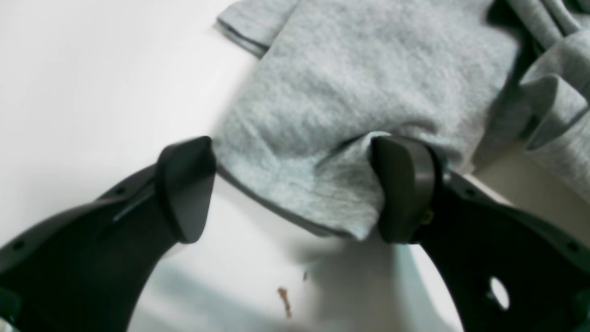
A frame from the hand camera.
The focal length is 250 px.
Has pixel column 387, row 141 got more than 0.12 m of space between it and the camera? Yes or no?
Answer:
No.
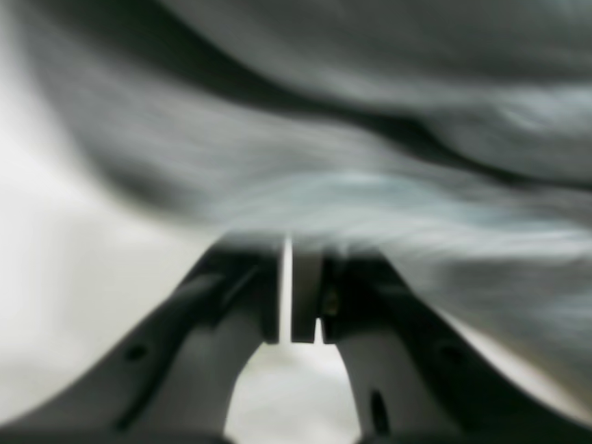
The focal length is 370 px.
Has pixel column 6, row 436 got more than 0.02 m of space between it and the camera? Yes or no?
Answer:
Yes.
